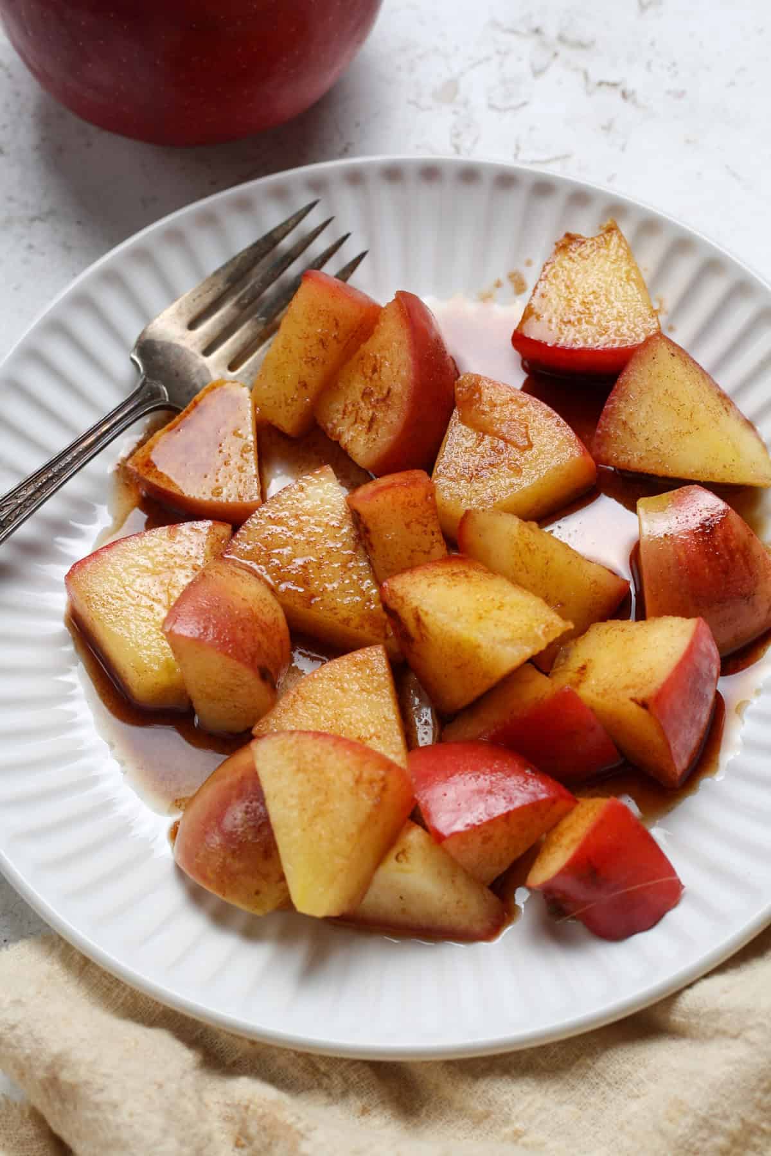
> Compare the fork tine at [232, 271] with the red apple at [484, 803]: which one is closer to the camera?
[A] the fork tine
[B] the red apple
B
> Compare pixel [22, 593] with the glossy apple slice at [331, 814]: which one is closer to the camera?
[A] the glossy apple slice at [331, 814]
[B] pixel [22, 593]
A
> depth of pixel [289, 663]
[A] 151.0 centimeters
[B] 79.3 centimeters
[C] 41.7 centimeters
C
> how far is the red apple at [484, 803] from the glossy apple slice at [331, 814] in real life
[A] 6.8 centimeters
[B] 3.3 centimeters
[C] 13.9 centimeters
B
> What is the distance between the camera and pixel [477, 788]?
[A] 37.5 centimeters
[B] 72.4 centimeters
[C] 19.4 centimeters
[D] 10.1 centimeters
A
> I'd like the distance from the camera to the cooked apple wedge at [316, 563].
[A] 199.3 centimeters
[B] 41.8 centimeters
[C] 435.1 centimeters
[D] 91.3 centimeters
B
